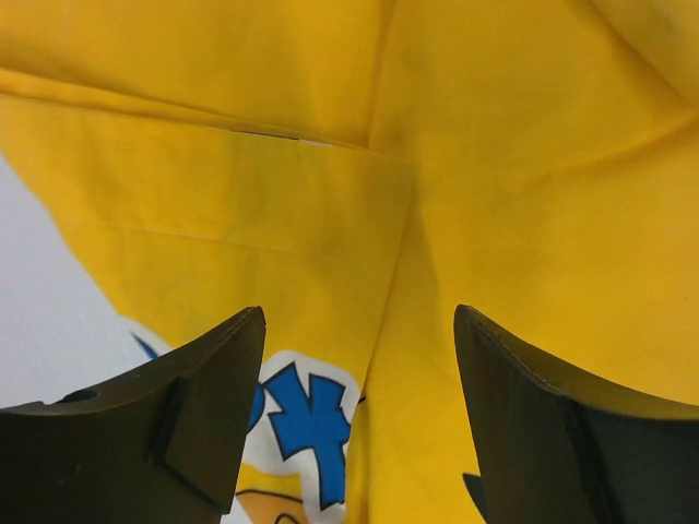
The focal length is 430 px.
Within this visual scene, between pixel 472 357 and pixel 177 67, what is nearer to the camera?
pixel 472 357

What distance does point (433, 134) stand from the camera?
0.15 meters

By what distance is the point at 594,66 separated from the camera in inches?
5.59

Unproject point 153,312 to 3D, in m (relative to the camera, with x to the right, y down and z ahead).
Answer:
(-0.091, 0.022, 0.191)

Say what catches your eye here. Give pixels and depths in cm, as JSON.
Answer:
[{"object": "mat", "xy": [490, 197], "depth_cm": 15.8}]

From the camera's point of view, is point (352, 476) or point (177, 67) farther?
point (352, 476)

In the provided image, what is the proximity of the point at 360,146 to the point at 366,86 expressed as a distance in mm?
21

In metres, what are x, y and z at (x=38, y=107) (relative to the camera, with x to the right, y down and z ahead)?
(-0.128, -0.063, 0.171)

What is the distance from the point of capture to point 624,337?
167 mm

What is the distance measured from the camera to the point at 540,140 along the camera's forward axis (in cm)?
15.1

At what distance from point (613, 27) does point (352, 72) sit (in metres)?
0.09

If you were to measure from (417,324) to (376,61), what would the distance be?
0.335 ft

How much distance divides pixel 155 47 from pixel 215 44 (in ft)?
0.08

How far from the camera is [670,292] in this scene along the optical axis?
160mm

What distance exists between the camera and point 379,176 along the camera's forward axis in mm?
161

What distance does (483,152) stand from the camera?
154 mm

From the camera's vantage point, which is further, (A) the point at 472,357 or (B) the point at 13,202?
(B) the point at 13,202

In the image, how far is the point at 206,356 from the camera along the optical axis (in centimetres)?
9.8
